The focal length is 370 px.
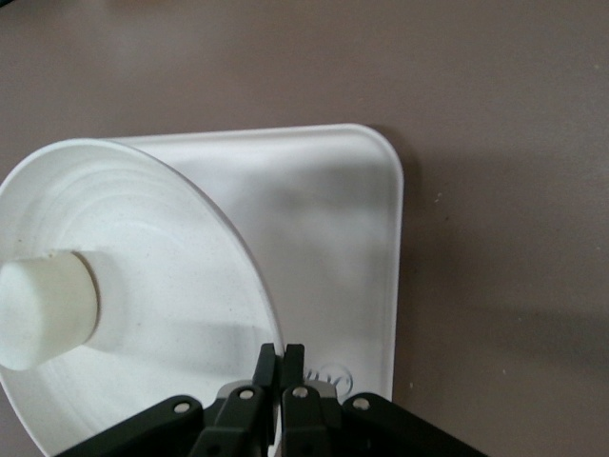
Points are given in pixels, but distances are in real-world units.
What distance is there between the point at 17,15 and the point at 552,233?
0.526 meters

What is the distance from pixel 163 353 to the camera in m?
0.194

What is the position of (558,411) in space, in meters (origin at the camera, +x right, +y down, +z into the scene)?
(0.131, 0.095, 0.191)

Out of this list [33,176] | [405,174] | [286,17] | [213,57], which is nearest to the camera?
[33,176]

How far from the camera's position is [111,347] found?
203mm

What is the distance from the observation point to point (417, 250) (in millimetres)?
216

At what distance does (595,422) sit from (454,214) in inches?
4.87

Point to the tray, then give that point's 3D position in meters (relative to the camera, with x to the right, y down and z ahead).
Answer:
(332,219), at (0.016, -0.007, 0.236)

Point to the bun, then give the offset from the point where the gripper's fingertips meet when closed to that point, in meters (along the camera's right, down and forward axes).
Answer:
(46, 310), offset (-0.114, -0.021, 0.010)

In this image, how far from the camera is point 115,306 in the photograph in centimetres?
19.9

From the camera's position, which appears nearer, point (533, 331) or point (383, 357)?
point (533, 331)

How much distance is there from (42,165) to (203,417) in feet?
0.426

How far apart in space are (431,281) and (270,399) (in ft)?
0.410

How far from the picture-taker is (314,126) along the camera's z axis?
233mm

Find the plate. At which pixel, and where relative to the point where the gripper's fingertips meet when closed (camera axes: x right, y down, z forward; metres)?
(162, 276), offset (-0.062, -0.036, 0.022)

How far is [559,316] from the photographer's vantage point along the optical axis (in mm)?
184

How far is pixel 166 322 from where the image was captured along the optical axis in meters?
0.190

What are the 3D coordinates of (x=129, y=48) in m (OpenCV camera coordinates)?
(-0.151, -0.155, 0.311)

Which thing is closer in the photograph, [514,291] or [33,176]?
[33,176]

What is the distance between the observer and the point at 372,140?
21.5 centimetres
